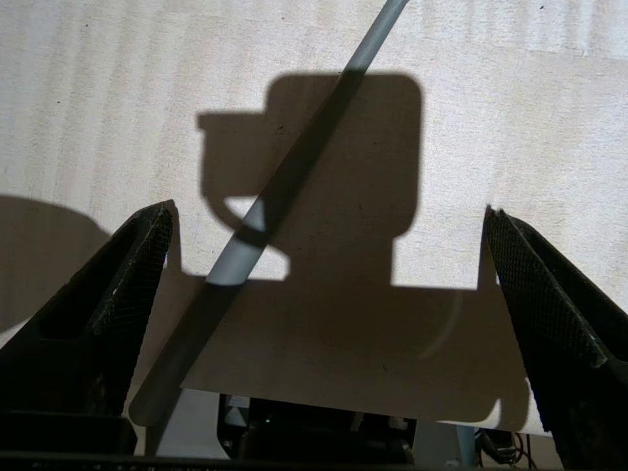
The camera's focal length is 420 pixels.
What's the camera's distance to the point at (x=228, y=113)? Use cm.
12.4 cm

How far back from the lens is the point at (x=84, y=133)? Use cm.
12.5 cm

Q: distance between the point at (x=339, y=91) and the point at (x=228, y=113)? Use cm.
3.3 cm

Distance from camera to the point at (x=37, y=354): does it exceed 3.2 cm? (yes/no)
yes

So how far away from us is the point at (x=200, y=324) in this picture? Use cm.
13.9 cm

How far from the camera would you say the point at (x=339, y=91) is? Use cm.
12.3 cm

